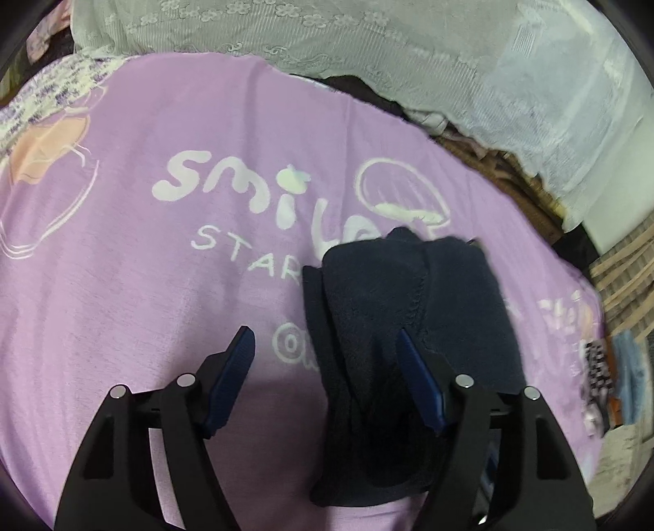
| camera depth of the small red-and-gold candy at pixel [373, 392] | not visible |
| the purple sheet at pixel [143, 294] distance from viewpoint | 13 centimeters |
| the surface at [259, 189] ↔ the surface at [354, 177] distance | 13 centimeters |
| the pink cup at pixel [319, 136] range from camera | not in frame |
